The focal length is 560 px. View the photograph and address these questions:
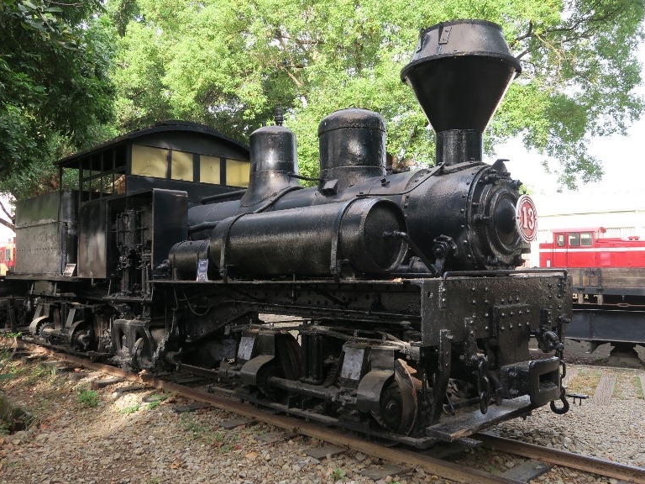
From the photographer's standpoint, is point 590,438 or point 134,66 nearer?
point 590,438

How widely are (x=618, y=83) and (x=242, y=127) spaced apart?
479 inches

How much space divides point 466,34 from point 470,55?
26 cm

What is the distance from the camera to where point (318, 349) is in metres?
5.38

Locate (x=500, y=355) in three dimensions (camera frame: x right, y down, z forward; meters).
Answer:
(1.49, 0.96, 4.75)

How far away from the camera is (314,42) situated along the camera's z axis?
16349 millimetres

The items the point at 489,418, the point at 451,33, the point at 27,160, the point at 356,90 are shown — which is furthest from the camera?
the point at 356,90

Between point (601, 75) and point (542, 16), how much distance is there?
15.3 feet

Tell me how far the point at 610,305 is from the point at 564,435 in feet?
20.9

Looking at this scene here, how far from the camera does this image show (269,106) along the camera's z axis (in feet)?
59.5

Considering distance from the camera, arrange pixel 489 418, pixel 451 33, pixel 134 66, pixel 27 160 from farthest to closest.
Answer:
pixel 134 66 > pixel 27 160 > pixel 451 33 > pixel 489 418

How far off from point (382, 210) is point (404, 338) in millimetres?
1221

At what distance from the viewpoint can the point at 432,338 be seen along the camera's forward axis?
4.23 meters

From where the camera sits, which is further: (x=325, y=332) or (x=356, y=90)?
(x=356, y=90)

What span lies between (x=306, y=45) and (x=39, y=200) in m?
10.4

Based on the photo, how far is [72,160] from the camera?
8600mm

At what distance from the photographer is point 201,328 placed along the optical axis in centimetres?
702

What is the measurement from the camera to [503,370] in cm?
469

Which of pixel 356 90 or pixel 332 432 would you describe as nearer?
pixel 332 432

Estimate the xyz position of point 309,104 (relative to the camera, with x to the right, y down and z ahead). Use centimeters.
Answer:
(-36, -370, 1499)

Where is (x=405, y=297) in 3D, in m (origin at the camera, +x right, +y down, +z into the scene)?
(0.70, 0.48, 4.79)

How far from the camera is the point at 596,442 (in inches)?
207

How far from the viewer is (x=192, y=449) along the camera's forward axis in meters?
4.96
